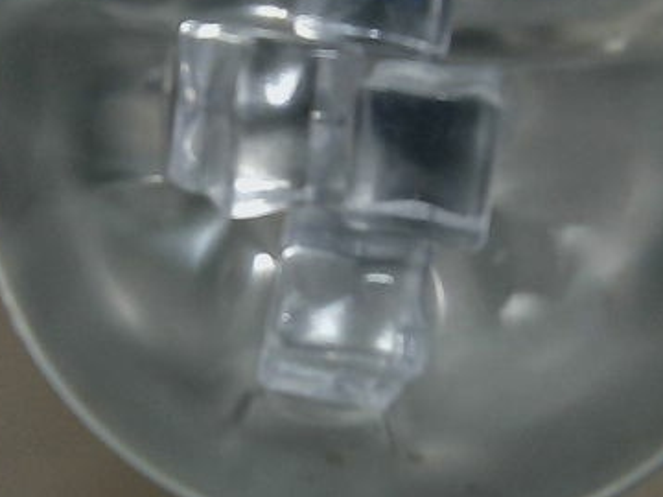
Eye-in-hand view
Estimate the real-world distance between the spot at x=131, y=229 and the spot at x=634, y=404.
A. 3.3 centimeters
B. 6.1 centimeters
B.

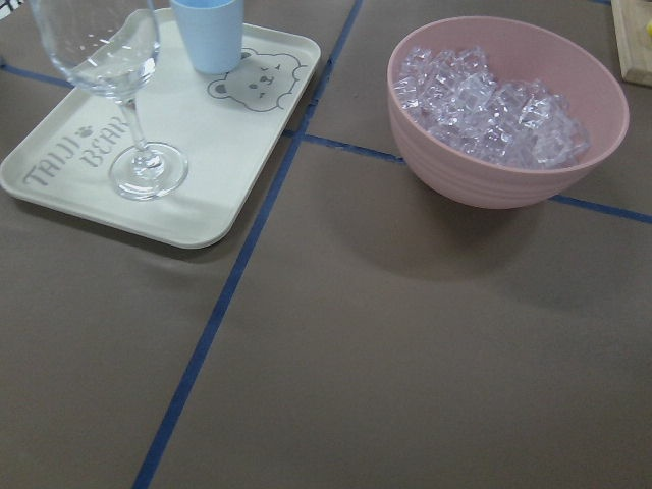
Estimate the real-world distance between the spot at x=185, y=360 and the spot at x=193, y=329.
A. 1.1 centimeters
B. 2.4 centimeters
B.

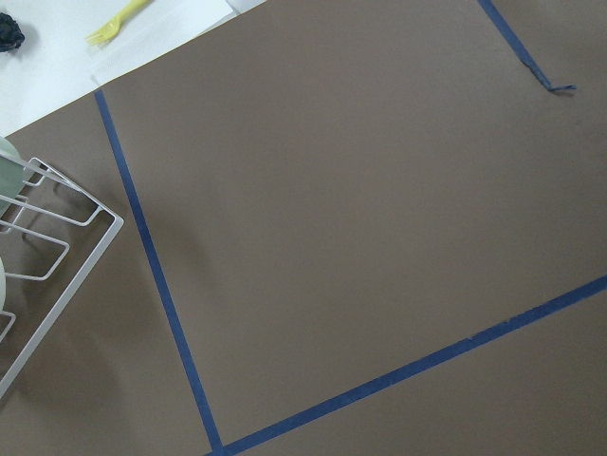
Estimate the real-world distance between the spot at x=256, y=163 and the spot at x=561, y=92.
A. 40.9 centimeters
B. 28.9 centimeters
B.

